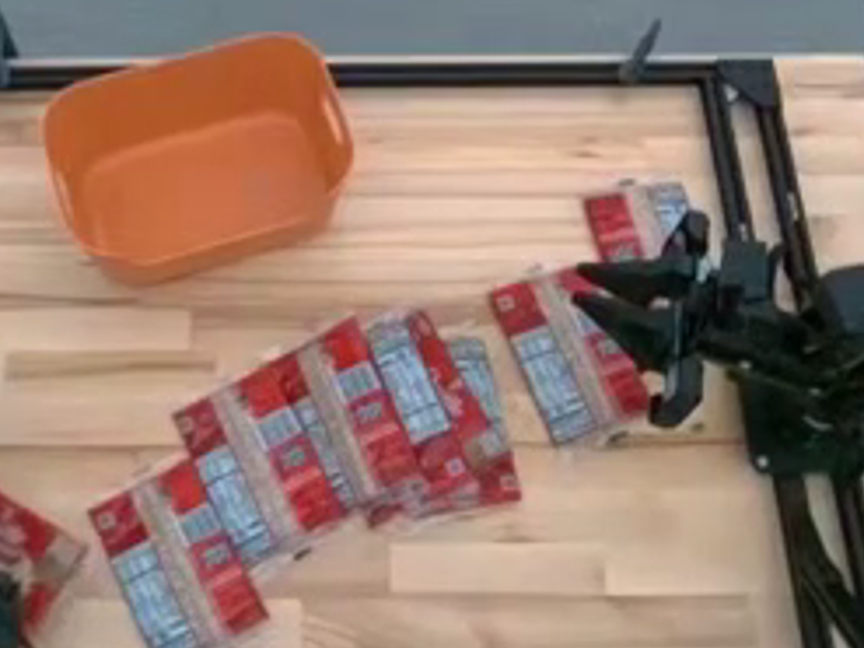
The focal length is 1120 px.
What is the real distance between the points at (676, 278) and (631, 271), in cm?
3.8
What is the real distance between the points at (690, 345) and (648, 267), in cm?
6.7
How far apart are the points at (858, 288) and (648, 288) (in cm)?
15.7
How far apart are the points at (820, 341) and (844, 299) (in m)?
0.045
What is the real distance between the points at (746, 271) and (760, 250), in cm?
2.3
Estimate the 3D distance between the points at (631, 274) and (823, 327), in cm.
14.3
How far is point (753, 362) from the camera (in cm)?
84.3
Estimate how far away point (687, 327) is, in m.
0.838
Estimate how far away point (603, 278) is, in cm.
88.0
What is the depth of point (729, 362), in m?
0.851
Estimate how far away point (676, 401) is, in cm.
79.4
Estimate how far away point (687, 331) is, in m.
0.836
